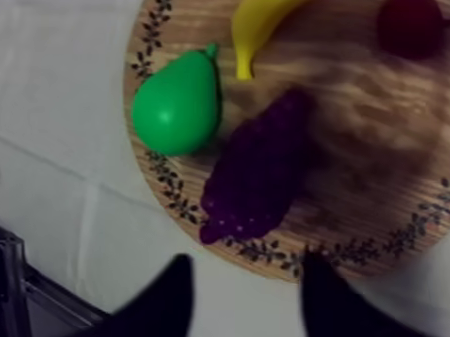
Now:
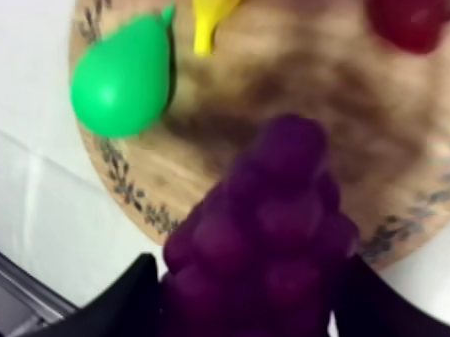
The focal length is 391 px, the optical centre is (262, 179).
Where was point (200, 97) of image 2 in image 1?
[243, 119]
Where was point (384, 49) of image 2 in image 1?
[394, 62]
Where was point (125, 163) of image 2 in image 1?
[180, 180]
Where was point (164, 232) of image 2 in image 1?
[217, 242]
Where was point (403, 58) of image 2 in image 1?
[410, 67]
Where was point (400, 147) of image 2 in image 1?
[419, 143]
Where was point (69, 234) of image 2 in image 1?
[124, 255]
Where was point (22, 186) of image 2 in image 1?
[77, 214]
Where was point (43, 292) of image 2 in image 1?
[97, 316]
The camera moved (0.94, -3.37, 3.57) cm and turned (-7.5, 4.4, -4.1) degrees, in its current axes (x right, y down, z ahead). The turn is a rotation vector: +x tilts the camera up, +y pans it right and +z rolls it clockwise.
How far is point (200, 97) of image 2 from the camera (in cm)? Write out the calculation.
In image 1: (243, 119)
Lens distortion: small
Corrected for the turn = (243, 119) rotated by (7.5, -4.4, 4.1) degrees = (218, 62)
Shift in y = 62 - 97 = -35 px
Pixels from centre = 62 - 179 = -117 px
Depth = (focal length * move down - pixels from centre * move ahead) / shift = (391 * (-3.37) - (-117) * 3.57) / (-35) = (-1317.67 - (-417.69)) / (-35) = -899.98 / (-35) = 25.7 cm
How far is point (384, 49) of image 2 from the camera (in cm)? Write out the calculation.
In image 1: (394, 62)
Lens distortion: too large to triangulate
Depth by eye ≈ 21.9 cm
